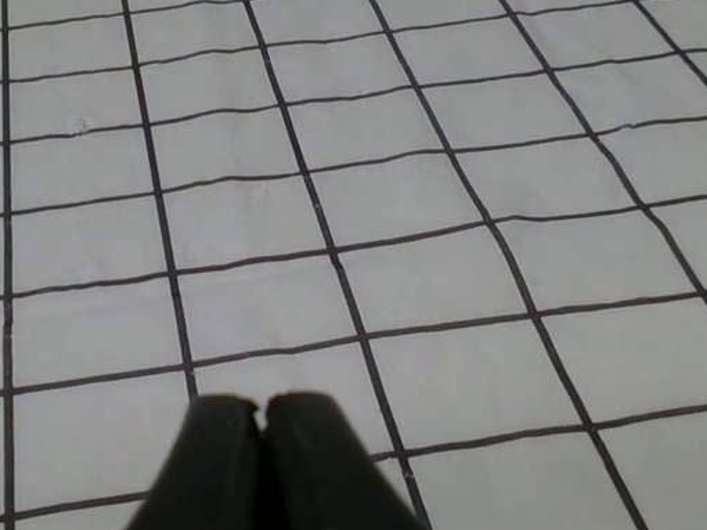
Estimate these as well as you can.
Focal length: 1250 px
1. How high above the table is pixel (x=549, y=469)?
0.0 inches.
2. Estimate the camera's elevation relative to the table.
9.5 inches.
